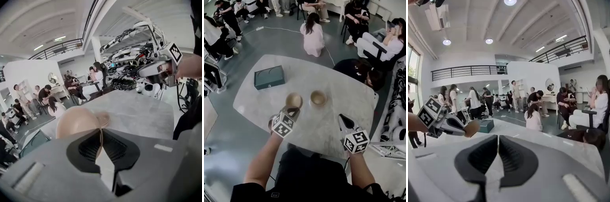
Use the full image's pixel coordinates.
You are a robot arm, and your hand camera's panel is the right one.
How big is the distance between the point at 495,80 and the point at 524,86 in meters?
2.787

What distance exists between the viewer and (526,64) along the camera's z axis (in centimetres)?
398.6

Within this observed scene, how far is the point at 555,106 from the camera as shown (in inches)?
114.42

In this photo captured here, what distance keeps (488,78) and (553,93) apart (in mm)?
4698

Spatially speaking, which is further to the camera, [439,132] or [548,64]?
[548,64]

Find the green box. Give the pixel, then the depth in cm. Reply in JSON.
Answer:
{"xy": [486, 125], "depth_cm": 56.4}

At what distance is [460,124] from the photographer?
0.789 ft

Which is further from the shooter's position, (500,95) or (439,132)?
(500,95)

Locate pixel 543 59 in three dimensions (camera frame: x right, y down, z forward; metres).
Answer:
(2.861, -3.273, 4.814)

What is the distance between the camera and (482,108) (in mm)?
3156

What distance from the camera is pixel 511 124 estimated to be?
71.2 centimetres

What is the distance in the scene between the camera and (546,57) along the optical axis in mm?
4513

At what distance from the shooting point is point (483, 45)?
495.7cm

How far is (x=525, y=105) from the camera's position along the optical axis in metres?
3.648

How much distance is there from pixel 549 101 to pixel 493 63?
543.4 cm

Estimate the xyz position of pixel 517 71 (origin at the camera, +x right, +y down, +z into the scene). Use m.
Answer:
(0.686, -2.107, 4.742)

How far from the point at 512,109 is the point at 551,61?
4279 millimetres

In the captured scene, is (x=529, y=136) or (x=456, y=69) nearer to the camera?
(x=529, y=136)
